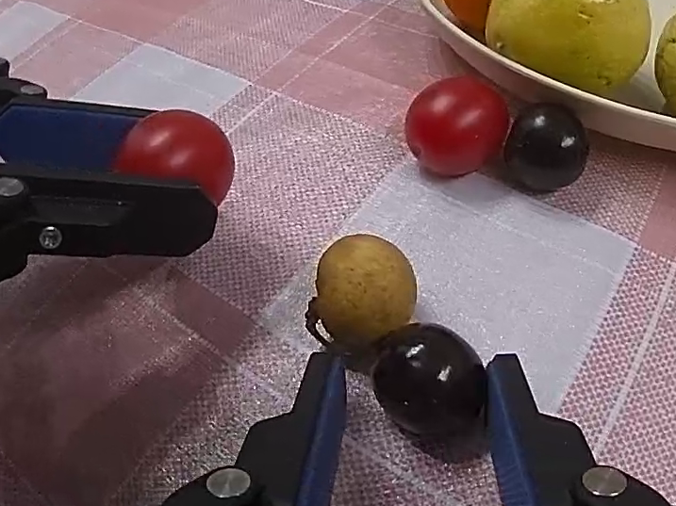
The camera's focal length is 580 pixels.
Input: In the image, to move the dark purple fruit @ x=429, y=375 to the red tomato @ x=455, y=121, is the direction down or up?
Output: Up.
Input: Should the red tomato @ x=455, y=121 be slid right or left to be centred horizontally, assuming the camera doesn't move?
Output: Left.
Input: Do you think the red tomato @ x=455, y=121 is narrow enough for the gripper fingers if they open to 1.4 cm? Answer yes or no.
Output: No.
